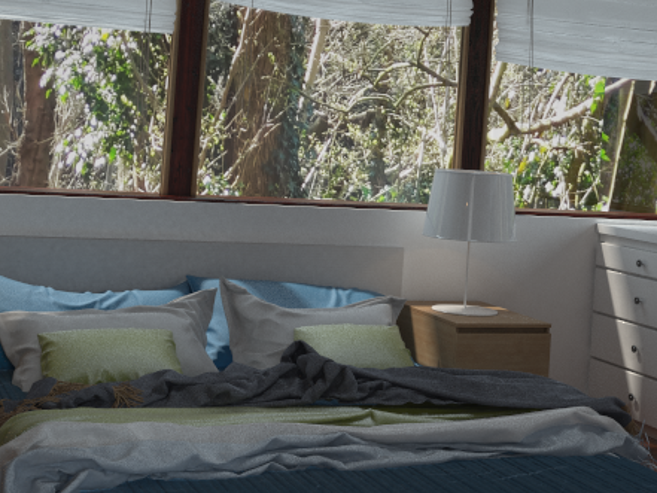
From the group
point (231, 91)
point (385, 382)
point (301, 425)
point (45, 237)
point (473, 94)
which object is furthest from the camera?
point (473, 94)

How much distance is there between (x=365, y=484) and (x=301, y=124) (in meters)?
2.37

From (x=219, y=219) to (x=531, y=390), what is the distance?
5.46 ft

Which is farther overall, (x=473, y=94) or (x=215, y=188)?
(x=473, y=94)

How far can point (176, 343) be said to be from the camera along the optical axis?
187 inches

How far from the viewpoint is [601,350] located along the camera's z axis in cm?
606

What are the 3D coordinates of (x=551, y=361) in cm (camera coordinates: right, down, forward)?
(103, 52, 609)

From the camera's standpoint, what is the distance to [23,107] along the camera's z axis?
523cm

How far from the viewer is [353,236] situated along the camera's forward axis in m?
5.66

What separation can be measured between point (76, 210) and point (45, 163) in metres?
0.25

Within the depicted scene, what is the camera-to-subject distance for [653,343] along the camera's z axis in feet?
18.7

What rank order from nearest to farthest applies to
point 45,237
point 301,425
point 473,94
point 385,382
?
point 301,425 < point 385,382 < point 45,237 < point 473,94

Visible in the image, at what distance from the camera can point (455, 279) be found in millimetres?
5866

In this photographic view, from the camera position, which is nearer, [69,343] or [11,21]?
[69,343]

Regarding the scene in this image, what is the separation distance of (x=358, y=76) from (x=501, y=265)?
108 cm

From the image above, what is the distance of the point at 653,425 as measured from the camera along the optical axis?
5685 mm

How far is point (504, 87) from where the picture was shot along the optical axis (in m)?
6.01

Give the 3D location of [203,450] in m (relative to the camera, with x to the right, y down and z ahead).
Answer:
(-0.34, 0.54, 3.64)

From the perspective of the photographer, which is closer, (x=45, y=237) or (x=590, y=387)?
(x=45, y=237)

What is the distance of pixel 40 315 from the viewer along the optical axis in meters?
4.74

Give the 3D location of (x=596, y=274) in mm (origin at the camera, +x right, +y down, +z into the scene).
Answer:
(1251, 128, 6095)

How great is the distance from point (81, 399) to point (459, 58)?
8.67ft

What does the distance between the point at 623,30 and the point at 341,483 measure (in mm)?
3355
